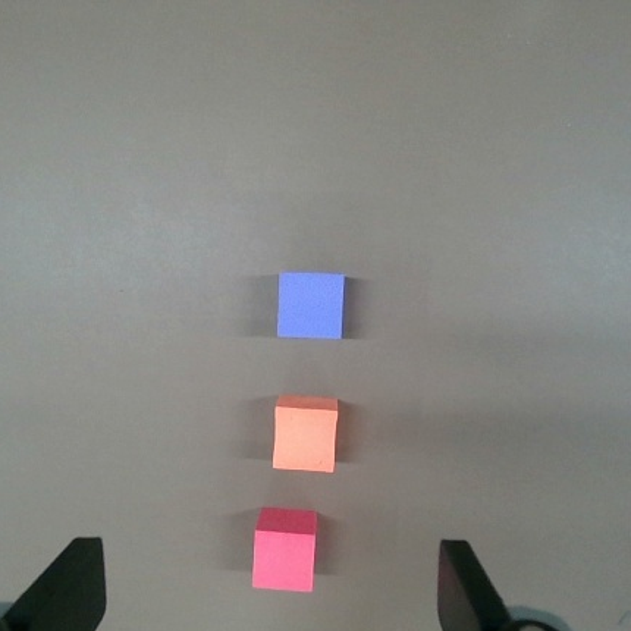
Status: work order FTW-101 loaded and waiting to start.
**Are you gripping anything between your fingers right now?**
No, there is nothing between my fingers.

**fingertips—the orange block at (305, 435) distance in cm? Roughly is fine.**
38 cm

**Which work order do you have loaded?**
Work order FTW-101

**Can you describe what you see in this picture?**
Blue, orange and pinkish-red cubes sit in a rough line on a plain grey surface, with two dark gripper fingers showing at the bottom corners.

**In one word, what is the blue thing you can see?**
Cube

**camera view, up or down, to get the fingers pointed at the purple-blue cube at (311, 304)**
Up

